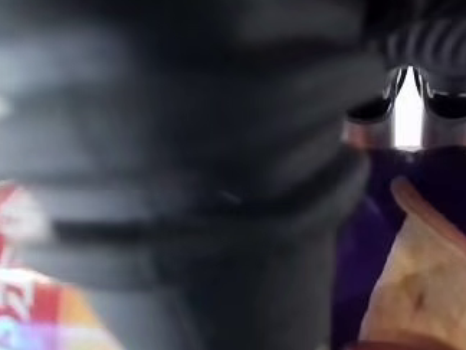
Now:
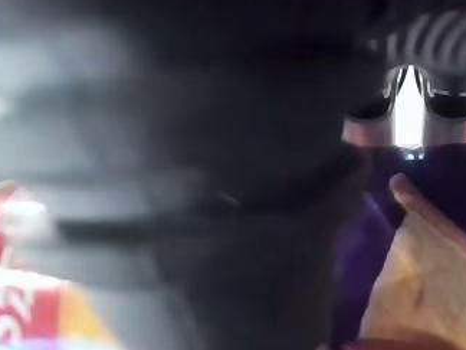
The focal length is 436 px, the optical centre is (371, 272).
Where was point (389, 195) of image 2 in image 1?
moved
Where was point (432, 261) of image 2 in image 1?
moved
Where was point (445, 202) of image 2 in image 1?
moved
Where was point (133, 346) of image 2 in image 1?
on the gripper
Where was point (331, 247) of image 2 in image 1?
on the gripper
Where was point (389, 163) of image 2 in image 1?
on the gripper
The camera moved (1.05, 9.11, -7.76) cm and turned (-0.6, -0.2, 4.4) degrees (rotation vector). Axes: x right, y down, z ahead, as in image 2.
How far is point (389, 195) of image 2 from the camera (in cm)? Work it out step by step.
Same point in image 1: it moved, so can't triangulate
Depth ~ 8.3 cm
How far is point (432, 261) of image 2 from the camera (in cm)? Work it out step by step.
Same point in image 1: it moved, so can't triangulate
Depth ~ 8.2 cm
